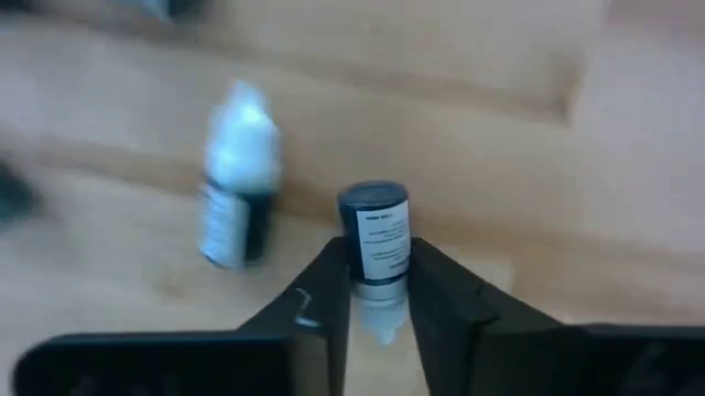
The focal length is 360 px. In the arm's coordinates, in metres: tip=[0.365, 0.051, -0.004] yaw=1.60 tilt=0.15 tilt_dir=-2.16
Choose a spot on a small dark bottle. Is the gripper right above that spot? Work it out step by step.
Small dark bottle: at (375, 244)
Going straight down, the gripper lands at: (385, 258)
Offset right in the picture ≈ -0.003 m
Offset up in the picture ≈ 0.011 m
Picture right, in the arm's axes = (cos(yaw), sin(yaw)) = (cos(1.60), sin(1.60)) = (-0.029, 1.000)
Picture up, in the arm's axes = (-sin(yaw), cos(yaw)) = (-1.000, -0.029)
Move = offset right × picture right + offset up × picture up = -0.003 × (-0.029, 1.000) + 0.011 × (-1.000, -0.029) = (-0.011, -0.003) m
New position = tip + move = (0.365, 0.051) + (-0.011, -0.003) = (0.354, 0.048) m
Distance to move = √((-0.011)² + (-0.003)²) = 0.011 m
Lined up (within 0.02 m)? 0.011 < 0.02, so yes
